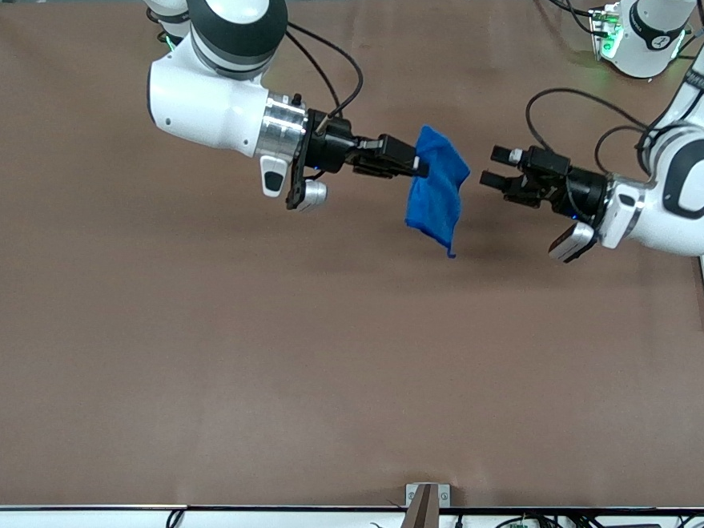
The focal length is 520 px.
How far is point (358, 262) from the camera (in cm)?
113.8
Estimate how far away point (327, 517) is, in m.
0.97
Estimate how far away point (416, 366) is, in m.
1.05
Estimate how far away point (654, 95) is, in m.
1.27
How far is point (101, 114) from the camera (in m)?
1.28
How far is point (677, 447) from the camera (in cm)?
98.8
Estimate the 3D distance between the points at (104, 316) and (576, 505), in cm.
101.7
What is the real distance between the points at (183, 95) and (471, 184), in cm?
71.2
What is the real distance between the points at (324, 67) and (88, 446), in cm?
97.3
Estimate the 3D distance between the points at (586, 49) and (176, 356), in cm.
119.5
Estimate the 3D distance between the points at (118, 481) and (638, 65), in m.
1.43
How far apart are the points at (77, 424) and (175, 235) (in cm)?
41.6
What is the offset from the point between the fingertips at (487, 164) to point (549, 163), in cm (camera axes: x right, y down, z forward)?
7.5, 0.8, -7.0
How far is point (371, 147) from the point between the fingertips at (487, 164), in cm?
19.6
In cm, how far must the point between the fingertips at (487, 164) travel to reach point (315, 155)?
25.8
